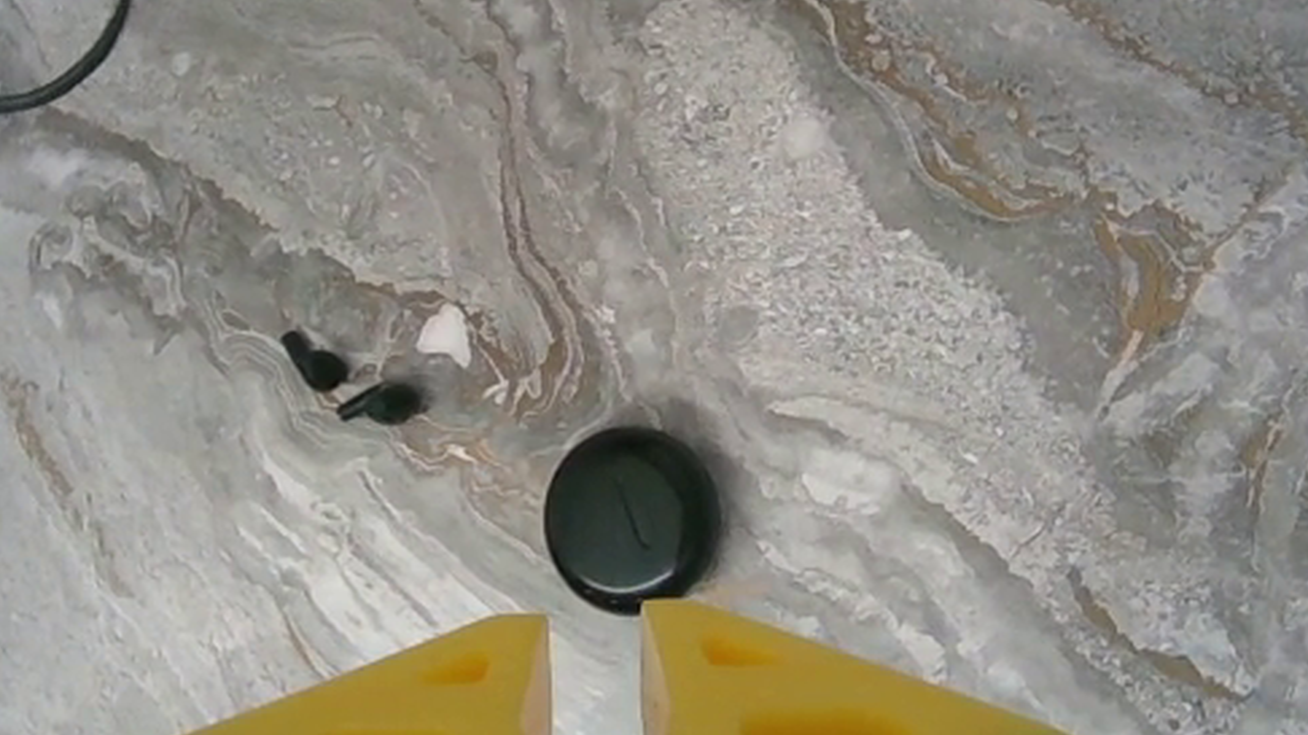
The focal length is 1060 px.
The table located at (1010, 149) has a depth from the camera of 26.3 cm.
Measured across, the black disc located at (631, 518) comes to 4.7 cm.
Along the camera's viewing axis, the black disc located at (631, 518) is 27.1 cm out.
